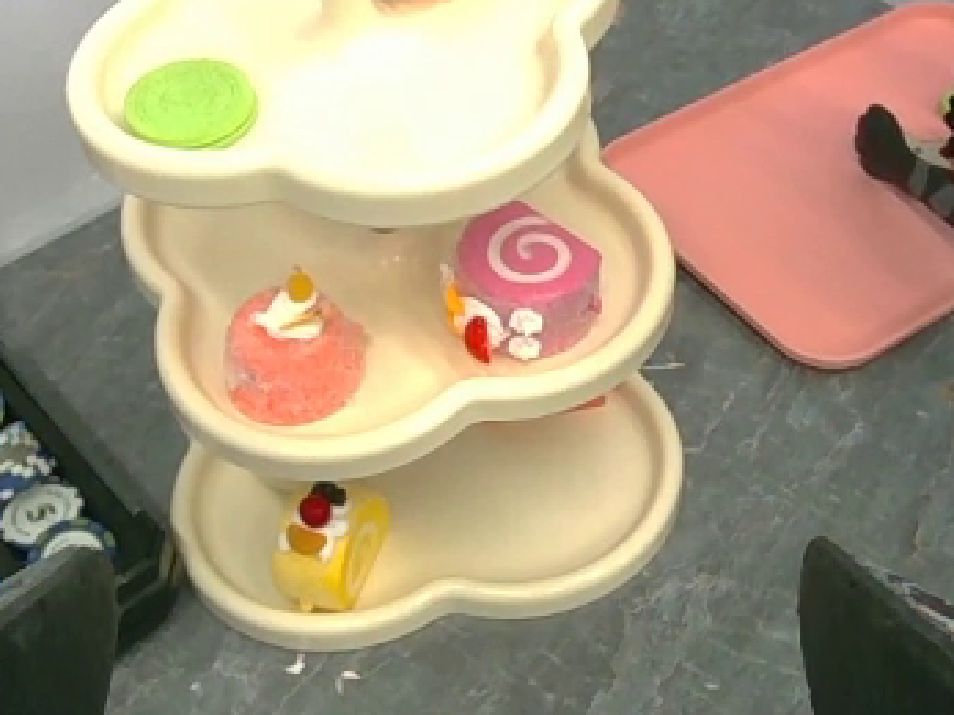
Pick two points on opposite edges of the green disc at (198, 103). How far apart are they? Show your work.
Physical span ≈ 4.4 cm
Opposite edges: (125, 103), (254, 103)
Span in the image = 254 − 125 = 129 px
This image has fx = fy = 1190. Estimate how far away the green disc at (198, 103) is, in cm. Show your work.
Depth = focal length × physical span / span in the image = 1190 × 4.4 / 129 = 40.6 cm
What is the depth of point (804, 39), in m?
0.810
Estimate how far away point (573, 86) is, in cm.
38.4
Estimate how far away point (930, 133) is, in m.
0.729
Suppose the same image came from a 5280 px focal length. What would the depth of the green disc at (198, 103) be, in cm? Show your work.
Depth = focal length × physical span / span in the image = 5280 × 4.4 / 129 = 180.1 cm
